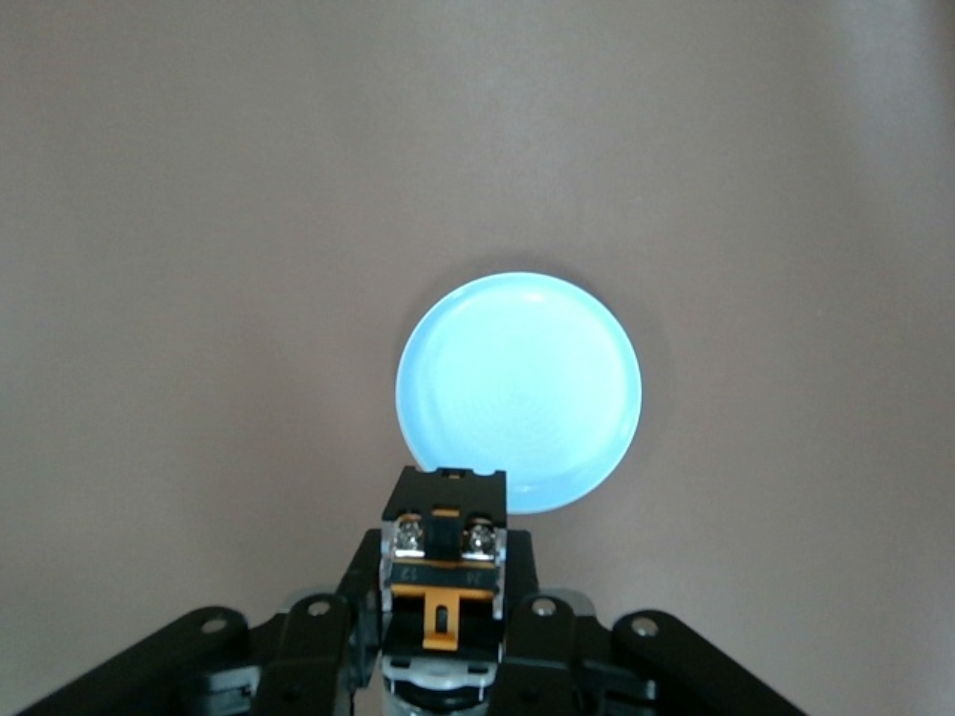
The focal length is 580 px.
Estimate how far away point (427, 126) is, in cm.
43.3
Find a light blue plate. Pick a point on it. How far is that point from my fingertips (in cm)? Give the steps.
Where the fingertips would meet: pixel (446, 582), depth: about 16.4 cm
Light blue plate: pixel (518, 372), depth: about 45.2 cm
Forward = object depth - fingertip depth = 45.2 - 16.4 = 28.8 cm
Right of the fingertips: about 3.9 cm
Down from the fingertips: about -5.6 cm
Total distance = sqrt(forward^2 + right^2 + down^2) = sqrt(28.8^2 + 3.9^2 + (-5.6)^2) = 29.6 cm
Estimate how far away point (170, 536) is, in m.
0.486
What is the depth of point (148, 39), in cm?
43.2
